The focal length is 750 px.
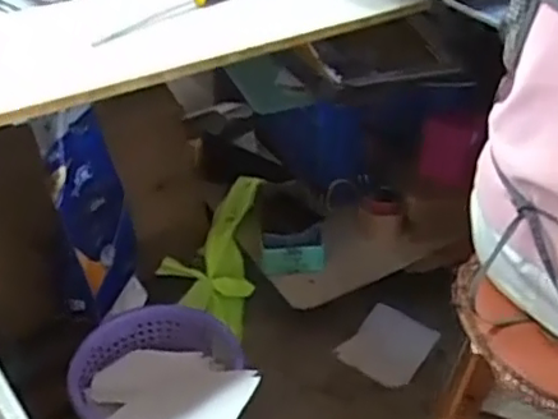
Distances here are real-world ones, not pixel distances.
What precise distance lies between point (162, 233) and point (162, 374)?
1.631 feet

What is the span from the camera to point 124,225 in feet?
5.045

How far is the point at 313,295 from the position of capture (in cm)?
163.1

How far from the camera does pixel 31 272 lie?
157.6 cm

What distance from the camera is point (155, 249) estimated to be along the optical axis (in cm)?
180.3

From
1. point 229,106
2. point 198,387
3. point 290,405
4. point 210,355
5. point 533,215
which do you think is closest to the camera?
point 533,215

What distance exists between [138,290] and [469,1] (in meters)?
0.873

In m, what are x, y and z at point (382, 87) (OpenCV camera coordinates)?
(0.224, -0.264, 1.609)

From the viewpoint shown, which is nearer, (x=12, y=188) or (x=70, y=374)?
(x=70, y=374)

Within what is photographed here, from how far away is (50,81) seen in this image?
1.405 m

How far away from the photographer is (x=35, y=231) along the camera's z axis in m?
1.538

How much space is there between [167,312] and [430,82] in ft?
2.414

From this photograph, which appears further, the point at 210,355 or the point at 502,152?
the point at 210,355

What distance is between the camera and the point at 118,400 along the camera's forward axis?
4.233 feet

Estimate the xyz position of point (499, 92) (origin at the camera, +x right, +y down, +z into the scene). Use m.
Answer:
(0.267, -0.141, 0.894)

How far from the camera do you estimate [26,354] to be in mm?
1639

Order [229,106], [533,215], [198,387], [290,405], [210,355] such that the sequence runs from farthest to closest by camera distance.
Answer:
[229,106] → [290,405] → [210,355] → [198,387] → [533,215]

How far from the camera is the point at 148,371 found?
1391 mm

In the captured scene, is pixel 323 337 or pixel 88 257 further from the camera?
pixel 323 337

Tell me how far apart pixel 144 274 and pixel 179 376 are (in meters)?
0.469

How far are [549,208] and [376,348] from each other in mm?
949

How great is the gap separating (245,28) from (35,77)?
0.401m

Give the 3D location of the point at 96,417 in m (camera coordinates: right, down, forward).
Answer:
(-0.300, 0.342, 1.238)
